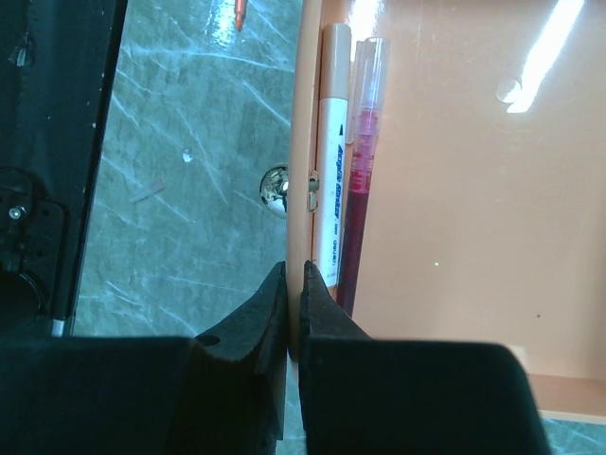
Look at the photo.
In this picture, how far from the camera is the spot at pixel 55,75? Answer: Looks like 12.0 inches.
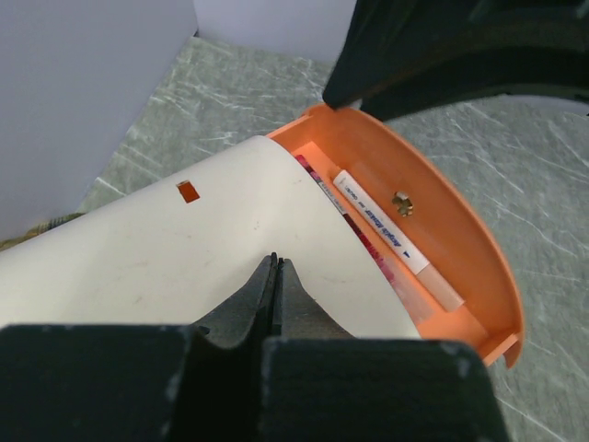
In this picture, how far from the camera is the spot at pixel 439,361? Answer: Looks like 1.3 inches.
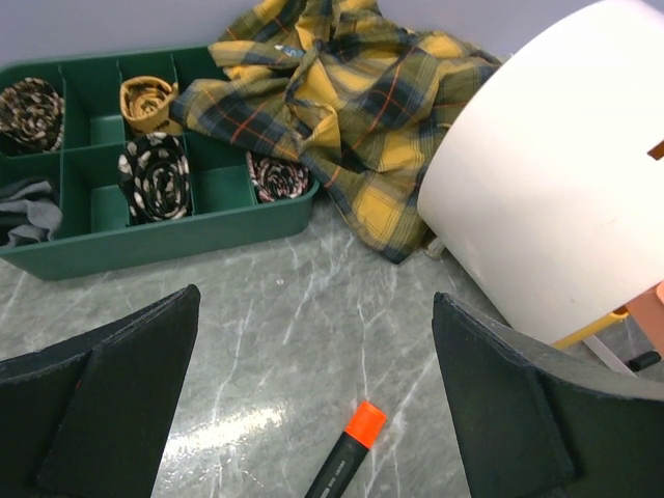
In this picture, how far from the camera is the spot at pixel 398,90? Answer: Looks like 16.2 inches.
